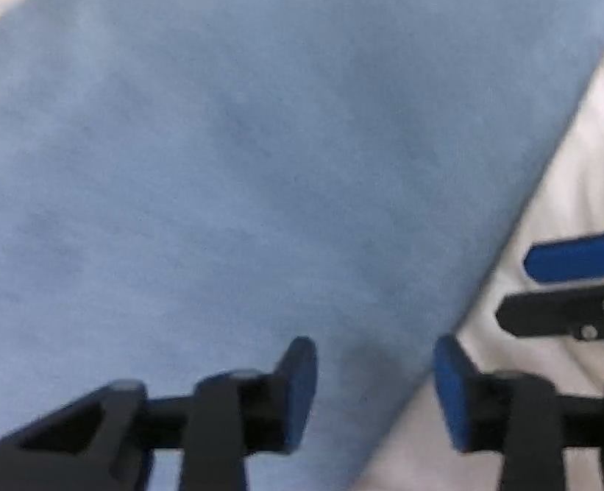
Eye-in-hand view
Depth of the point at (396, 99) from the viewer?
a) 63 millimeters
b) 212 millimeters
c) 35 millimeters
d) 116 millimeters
b
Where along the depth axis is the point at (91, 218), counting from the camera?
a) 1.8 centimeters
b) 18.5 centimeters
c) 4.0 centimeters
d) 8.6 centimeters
b
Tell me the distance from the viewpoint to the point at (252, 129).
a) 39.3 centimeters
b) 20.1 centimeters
b
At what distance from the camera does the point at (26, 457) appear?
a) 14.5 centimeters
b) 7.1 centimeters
b
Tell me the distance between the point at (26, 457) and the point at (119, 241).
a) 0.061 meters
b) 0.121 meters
b
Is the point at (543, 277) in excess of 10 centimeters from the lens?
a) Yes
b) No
a
